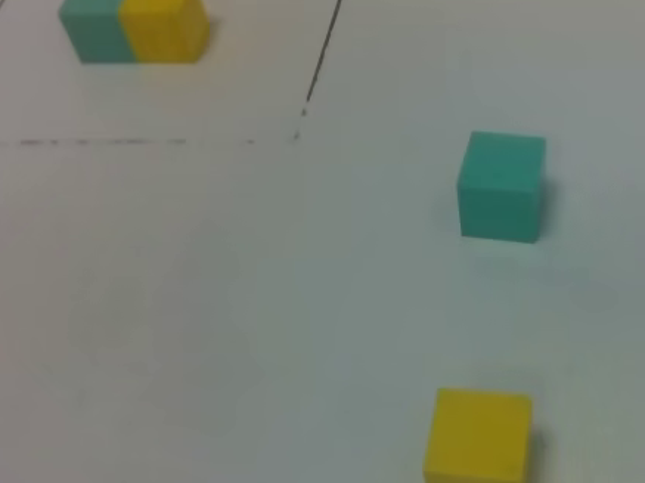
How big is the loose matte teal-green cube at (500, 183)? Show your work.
Actual span ≈ 5.0 cm
Edges: (498, 240), (503, 134)
Span in the image = √((503 - 498)² + (240 - 134)²) = 106 px
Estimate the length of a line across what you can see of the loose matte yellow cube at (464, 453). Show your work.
Actual span ≈ 3.7 cm
Edges: (426, 451), (529, 458)
Span in the image = √((529 - 426)² + (458 - 451)²) = 103 px
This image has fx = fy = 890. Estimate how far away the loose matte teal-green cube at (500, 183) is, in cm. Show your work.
Distance = focal length · actual span / span in the image = 890 · 5.0 / 106 = 42.0 cm
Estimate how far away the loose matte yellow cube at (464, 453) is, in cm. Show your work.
Distance = focal length · actual span / span in the image = 890 · 3.7 / 103 = 32.0 cm
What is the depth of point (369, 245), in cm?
43.7
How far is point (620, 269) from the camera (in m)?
0.416
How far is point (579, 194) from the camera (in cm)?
44.8
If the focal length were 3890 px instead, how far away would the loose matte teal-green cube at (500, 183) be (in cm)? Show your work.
Distance = focal length · actual span / span in the image = 3890 · 5.0 / 106 = 183.5 cm
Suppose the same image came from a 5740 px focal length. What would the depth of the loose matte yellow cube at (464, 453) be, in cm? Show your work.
Distance = focal length · actual span / span in the image = 5740 · 3.7 / 103 = 206.2 cm
